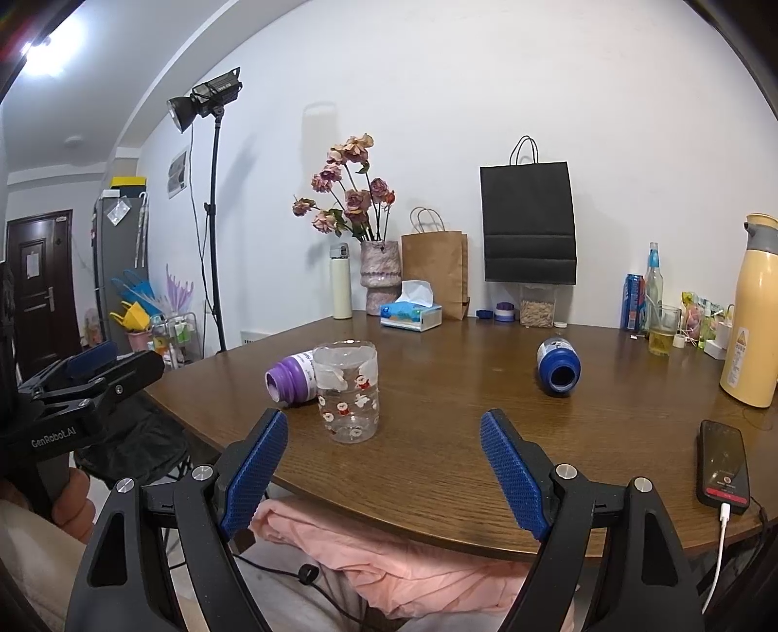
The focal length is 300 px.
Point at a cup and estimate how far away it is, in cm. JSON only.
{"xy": [344, 367], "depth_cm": 26.4}
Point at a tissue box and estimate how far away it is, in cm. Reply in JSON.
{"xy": [401, 314], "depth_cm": 75.2}
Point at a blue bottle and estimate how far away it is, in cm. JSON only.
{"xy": [557, 359], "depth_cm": 34.6}
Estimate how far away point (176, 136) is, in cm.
156.8
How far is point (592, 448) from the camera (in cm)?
23.3
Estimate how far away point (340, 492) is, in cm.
21.9
